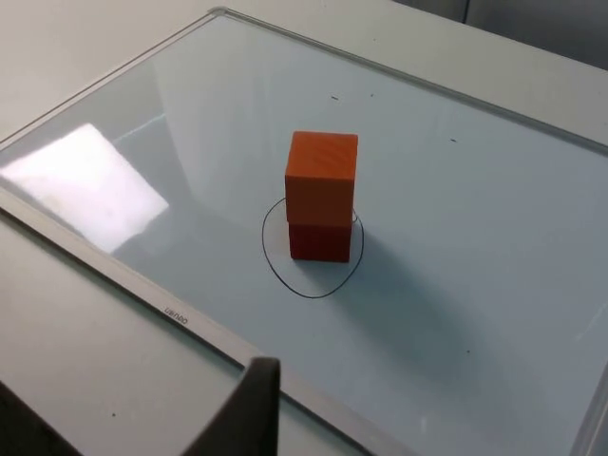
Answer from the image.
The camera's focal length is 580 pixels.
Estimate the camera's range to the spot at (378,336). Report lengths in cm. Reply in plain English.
Along the camera's viewing axis, the spot at (378,336) is 42.9 centimeters out.

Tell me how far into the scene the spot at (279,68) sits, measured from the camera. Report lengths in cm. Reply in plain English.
The distance between the lens and the spot at (279,68) is 67.0 centimeters.

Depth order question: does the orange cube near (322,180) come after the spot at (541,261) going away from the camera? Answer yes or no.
No

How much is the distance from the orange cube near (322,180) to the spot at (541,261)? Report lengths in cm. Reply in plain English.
The straight-line distance between the orange cube near (322,180) and the spot at (541,261) is 20.6 centimeters.

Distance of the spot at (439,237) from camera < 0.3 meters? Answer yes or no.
No

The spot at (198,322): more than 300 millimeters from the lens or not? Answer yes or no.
Yes

